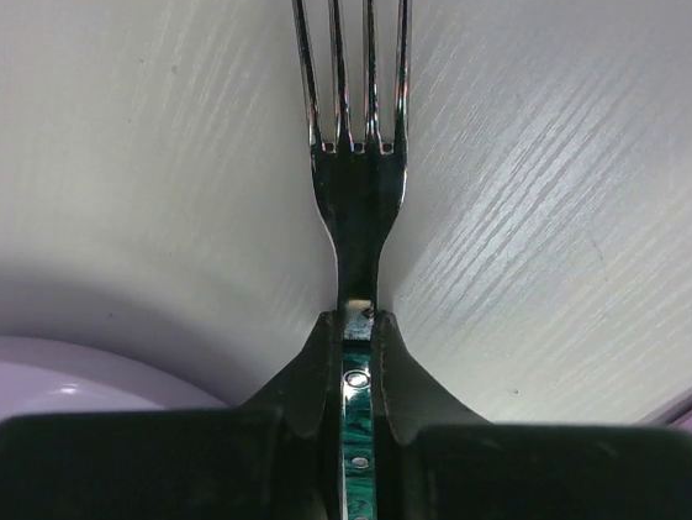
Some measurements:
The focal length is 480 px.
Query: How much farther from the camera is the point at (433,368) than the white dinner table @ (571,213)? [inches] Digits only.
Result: 1.4
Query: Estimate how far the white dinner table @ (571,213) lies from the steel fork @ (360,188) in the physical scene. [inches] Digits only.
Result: 2.2
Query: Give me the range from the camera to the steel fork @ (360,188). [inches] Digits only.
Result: 4.6
